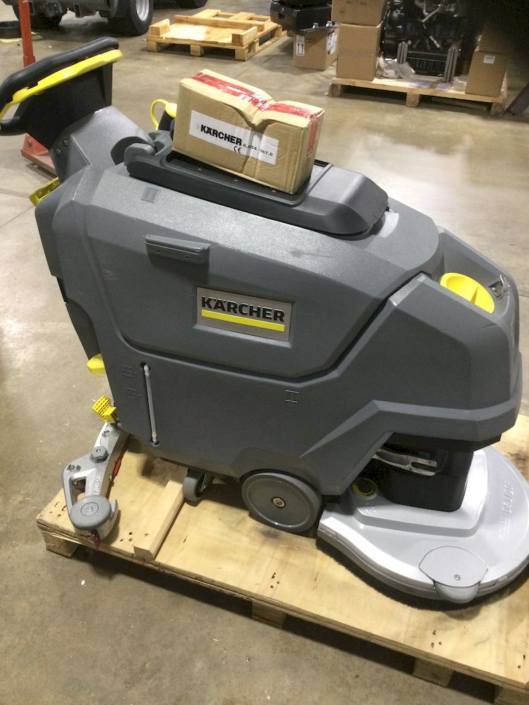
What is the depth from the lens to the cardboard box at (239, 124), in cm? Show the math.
Edges: (176, 108), (315, 156)
Actual span across the line of sight: about 27.1 cm
Span in pixels = sqrt((315 - 176)^2 + (156 - 108)^2) = 147 px
Focal length: about 630 px
Depth = focal length * actual span / span in pixels = 630 * 27.1 / 147 = 116.1 cm
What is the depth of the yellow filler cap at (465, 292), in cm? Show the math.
Edges: (441, 276), (495, 307)
Actual span across the line of sight: about 12.0 cm
Span in pixels = sqrt((495 - 441)^2 + (307 - 276)^2) = 62 px
Depth = focal length * actual span / span in pixels = 630 * 12.0 / 62 = 121.9 cm
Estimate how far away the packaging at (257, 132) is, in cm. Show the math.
Edges: (176, 107), (316, 155)
Actual span across the line of sight: about 27.0 cm
Span in pixels = sqrt((316 - 176)^2 + (155 - 107)^2) = 148 px
Depth = focal length * actual span / span in pixels = 630 * 27.0 / 148 = 114.9 cm
